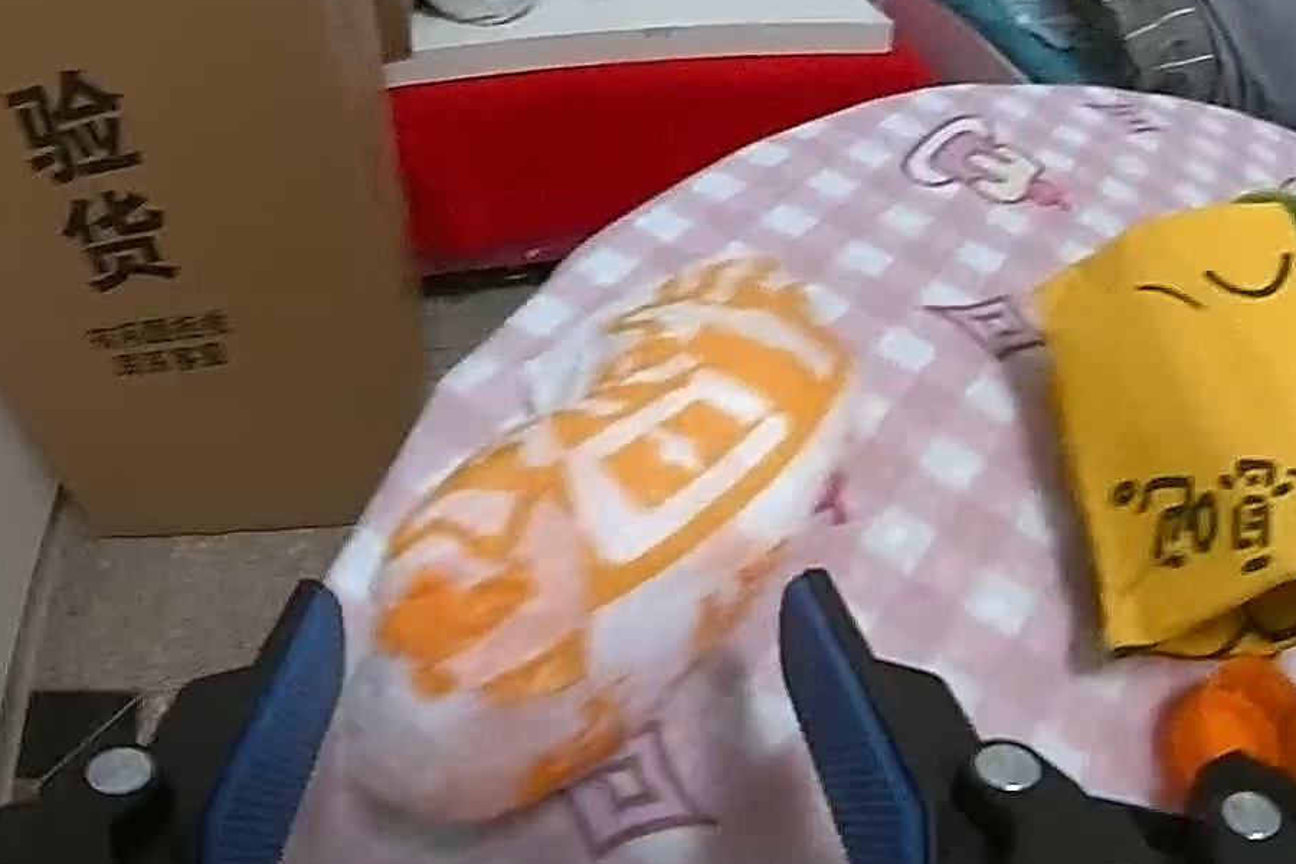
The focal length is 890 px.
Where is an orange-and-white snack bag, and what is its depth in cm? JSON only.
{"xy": [608, 546], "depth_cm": 10.8}
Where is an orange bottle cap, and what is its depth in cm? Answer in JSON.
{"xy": [1246, 719], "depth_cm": 11.5}
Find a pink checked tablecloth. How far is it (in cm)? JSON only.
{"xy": [847, 291], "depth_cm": 21.0}
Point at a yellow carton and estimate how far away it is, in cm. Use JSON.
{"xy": [1220, 416], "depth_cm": 12.7}
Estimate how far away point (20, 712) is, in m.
0.809
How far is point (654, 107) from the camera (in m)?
1.095
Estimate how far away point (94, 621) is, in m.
0.919
